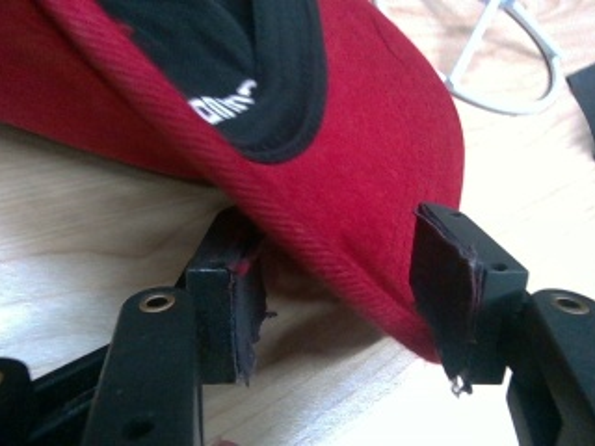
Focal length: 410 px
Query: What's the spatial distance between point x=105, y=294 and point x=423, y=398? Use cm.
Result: Somewhere around 10.8 centimeters.
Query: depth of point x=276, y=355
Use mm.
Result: Roughly 128 millimeters.
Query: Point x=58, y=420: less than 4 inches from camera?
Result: yes
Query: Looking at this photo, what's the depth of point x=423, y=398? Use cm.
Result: The depth is 13.5 centimeters.
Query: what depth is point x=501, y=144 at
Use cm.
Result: Estimated at 21.6 centimeters.
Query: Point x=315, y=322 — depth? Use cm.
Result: It's 13.7 centimeters away.
